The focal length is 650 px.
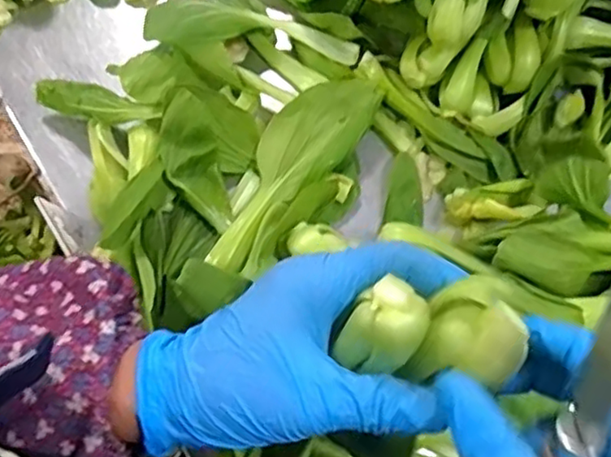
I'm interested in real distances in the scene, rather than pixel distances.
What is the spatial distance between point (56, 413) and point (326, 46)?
0.396 meters

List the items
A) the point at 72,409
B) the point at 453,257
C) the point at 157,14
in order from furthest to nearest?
the point at 157,14 → the point at 453,257 → the point at 72,409

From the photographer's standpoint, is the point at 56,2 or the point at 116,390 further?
the point at 56,2

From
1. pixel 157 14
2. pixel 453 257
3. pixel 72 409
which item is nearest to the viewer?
pixel 72 409

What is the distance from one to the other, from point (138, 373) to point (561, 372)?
0.165 meters

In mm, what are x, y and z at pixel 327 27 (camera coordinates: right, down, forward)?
(19, -169, 542)

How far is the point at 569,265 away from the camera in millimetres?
467

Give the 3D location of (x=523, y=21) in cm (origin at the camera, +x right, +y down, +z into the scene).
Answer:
(17.2, -16.4, 51.2)

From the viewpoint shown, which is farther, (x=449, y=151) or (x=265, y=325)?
(x=449, y=151)

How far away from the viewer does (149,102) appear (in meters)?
0.512

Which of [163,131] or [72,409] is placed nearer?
[72,409]

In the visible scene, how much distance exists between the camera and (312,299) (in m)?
0.258

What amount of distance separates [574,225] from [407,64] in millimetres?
174

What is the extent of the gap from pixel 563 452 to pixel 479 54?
1.169 feet

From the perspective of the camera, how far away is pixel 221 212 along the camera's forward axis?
491 millimetres

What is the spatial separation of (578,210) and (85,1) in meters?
0.454

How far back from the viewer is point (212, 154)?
1.619 feet

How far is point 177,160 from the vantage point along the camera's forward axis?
48.5cm

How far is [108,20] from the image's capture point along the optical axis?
1.891 ft

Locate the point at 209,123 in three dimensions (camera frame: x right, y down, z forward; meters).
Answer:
(-0.073, -0.079, 0.487)

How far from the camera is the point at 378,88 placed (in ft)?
1.670

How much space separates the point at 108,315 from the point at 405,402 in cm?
12.4

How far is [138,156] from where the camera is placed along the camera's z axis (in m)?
0.497
